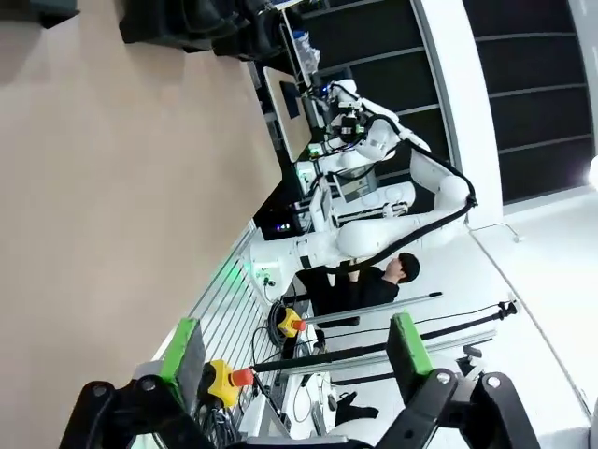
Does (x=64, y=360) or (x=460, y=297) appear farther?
(x=460, y=297)

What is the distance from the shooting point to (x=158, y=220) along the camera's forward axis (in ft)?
1.435

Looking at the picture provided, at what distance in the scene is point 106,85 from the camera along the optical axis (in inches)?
14.40

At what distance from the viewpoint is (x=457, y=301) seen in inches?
128.18

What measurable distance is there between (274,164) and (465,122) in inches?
156.28

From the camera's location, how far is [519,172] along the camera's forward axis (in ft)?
13.520

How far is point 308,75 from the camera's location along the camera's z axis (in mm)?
4242

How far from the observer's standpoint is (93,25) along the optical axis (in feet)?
1.112

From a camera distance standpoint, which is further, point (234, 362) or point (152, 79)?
point (234, 362)

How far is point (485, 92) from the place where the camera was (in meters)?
3.825

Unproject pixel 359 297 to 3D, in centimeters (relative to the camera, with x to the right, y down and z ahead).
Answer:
(45.2, 50.6, 245.9)

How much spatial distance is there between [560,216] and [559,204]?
0.388 meters

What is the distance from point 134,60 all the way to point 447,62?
448.6 cm

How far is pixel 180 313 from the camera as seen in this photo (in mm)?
435

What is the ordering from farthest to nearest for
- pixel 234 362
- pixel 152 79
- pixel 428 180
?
1. pixel 428 180
2. pixel 234 362
3. pixel 152 79

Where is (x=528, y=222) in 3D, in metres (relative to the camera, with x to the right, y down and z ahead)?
(3.180, -0.105, 3.940)

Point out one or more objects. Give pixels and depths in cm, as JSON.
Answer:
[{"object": "dark stand", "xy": [182, 23], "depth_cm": 43.2}, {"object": "beige table", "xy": [113, 205], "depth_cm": 35.4}]

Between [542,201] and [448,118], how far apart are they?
1.917 metres
